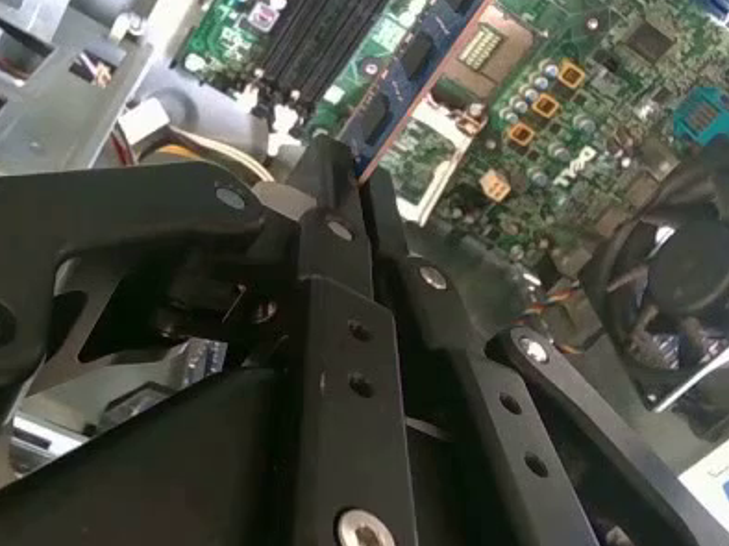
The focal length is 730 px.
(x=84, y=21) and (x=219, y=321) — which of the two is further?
(x=84, y=21)

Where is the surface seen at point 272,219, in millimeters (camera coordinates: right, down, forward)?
(-15, -9, 115)

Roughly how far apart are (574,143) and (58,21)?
0.829 feet

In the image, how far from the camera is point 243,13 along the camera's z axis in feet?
1.06

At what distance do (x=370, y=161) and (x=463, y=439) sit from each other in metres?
0.07

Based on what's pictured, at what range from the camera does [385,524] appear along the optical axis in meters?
0.07

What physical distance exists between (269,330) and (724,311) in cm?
23.4

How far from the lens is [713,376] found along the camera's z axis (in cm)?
28.5

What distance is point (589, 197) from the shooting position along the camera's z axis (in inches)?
15.59

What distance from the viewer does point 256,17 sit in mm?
319

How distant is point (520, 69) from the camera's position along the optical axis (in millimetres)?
350

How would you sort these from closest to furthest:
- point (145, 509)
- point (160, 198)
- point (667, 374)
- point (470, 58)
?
point (145, 509)
point (160, 198)
point (667, 374)
point (470, 58)

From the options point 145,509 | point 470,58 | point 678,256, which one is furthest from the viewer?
point 470,58

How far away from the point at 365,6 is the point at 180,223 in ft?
0.84

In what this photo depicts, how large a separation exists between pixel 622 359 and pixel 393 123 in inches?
8.21

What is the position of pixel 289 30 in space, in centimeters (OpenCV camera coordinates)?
(-3.4, -11.0, 32.4)

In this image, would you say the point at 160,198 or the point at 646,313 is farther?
the point at 646,313

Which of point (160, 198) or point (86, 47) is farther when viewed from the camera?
point (86, 47)

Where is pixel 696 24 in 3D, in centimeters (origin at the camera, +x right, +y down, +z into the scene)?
(15.6, -11.7, 34.4)

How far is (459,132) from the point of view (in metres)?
0.36

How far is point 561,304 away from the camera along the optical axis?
389 mm

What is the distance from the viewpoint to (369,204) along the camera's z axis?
0.14 metres

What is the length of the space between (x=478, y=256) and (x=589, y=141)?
3.34 inches
